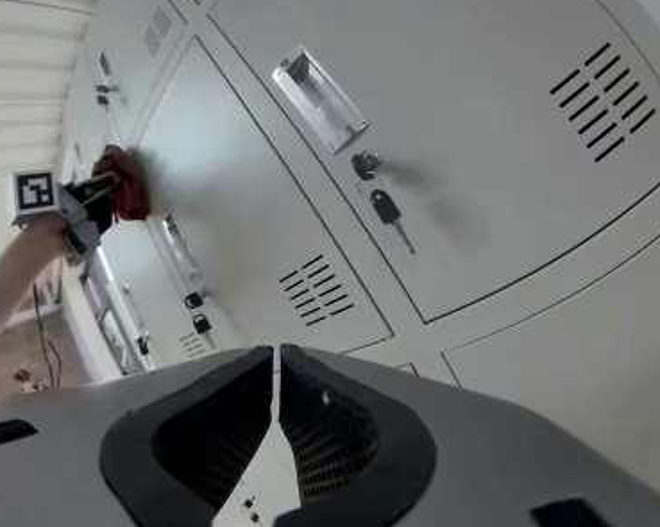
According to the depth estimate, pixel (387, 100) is 191 mm from the camera.
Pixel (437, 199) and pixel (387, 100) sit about 85 mm from each other.
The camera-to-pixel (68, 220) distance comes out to 268 mm.
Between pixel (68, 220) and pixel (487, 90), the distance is 499 mm.
